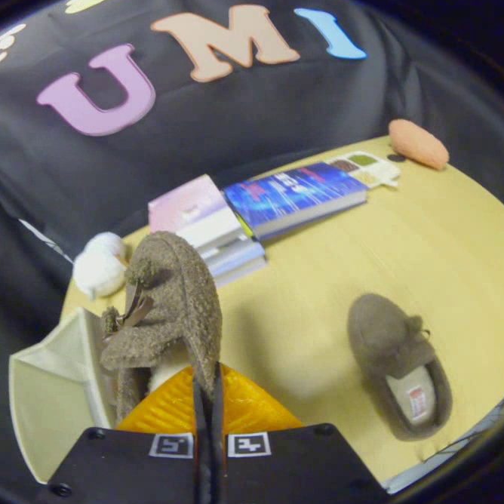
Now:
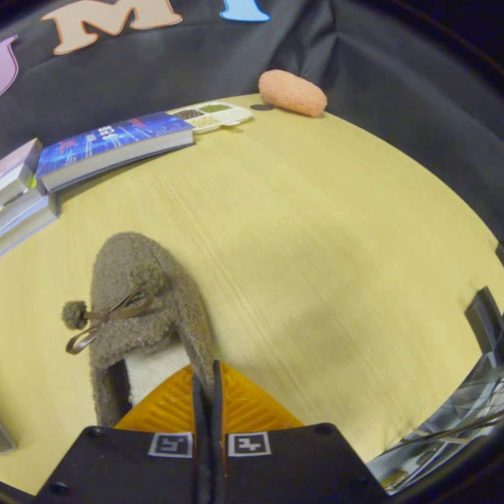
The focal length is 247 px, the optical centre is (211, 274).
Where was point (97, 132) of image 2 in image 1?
[278, 180]
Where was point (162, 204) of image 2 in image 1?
[369, 261]
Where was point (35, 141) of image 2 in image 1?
[208, 179]
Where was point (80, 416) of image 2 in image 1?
hidden
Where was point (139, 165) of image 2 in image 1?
[331, 219]
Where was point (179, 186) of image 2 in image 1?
[376, 245]
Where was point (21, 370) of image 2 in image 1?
hidden
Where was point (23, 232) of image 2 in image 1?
[232, 274]
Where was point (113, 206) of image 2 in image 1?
[326, 258]
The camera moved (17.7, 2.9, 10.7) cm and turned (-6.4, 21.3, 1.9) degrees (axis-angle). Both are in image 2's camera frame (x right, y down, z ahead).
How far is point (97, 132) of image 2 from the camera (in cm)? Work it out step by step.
In image 1: (278, 180)
Lens distortion: too large to triangulate
Estimated depth ≈ 37.2 cm
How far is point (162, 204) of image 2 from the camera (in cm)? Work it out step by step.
In image 1: (369, 261)
Lens distortion: too large to triangulate
Estimated depth ≈ 30.4 cm
